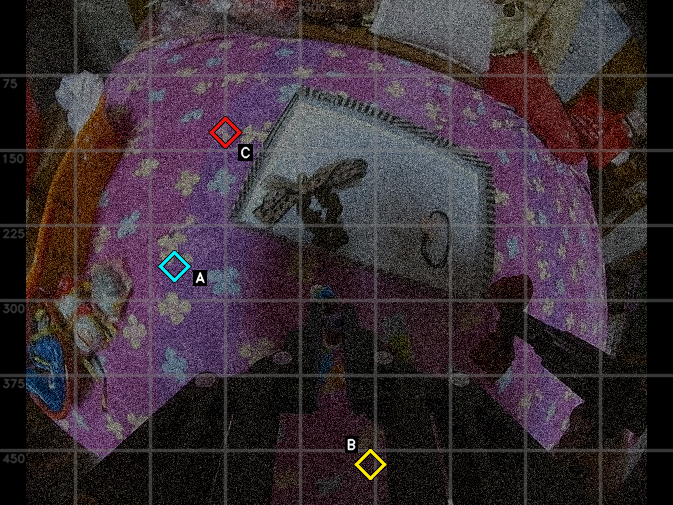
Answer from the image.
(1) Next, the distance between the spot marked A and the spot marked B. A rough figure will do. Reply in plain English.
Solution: My estimate is 35 centimeters.
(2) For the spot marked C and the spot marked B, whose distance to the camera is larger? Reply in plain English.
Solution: The spot marked C is further away.
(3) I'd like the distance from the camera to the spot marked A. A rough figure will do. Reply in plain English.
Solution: Maybe 25 centimeters.
